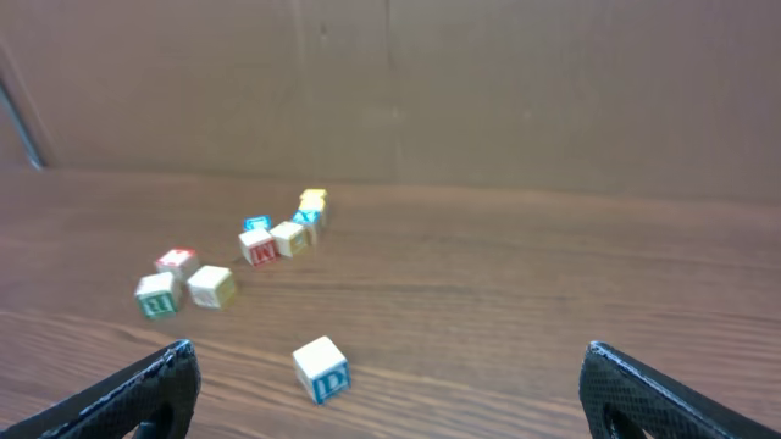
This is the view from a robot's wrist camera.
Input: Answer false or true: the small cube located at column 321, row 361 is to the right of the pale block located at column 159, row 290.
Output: true
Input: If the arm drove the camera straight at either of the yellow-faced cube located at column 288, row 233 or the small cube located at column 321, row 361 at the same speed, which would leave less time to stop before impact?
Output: the small cube
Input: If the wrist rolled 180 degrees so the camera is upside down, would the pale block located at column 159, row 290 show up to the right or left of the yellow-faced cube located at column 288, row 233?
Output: right
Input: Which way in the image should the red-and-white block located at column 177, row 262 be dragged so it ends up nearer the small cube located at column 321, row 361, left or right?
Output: right
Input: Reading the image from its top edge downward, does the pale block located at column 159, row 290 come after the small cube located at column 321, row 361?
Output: no
